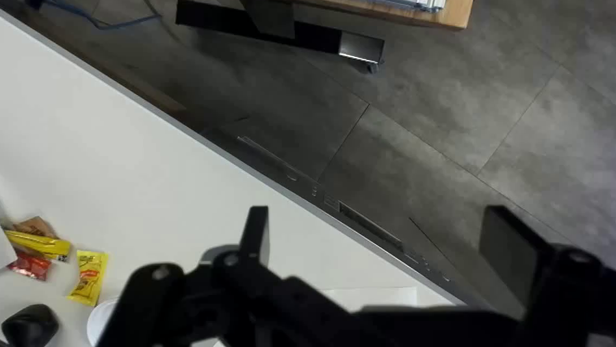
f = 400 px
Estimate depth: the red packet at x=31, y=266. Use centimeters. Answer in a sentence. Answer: The red packet at x=31, y=266 has a depth from the camera of 51.6 cm.
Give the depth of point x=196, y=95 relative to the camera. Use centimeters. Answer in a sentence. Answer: The depth of point x=196, y=95 is 133.4 cm.
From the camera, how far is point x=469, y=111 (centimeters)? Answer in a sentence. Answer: Measured from the camera, point x=469, y=111 is 137.8 cm away.
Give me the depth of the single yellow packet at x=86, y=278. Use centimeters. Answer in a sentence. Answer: Looking through the camera, the single yellow packet at x=86, y=278 is about 52.7 cm away.
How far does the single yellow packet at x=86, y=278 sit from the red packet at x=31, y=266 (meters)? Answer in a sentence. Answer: A string stretched from the red packet at x=31, y=266 to the single yellow packet at x=86, y=278 would measure 0.071 m.
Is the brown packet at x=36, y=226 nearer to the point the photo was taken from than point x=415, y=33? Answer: Yep
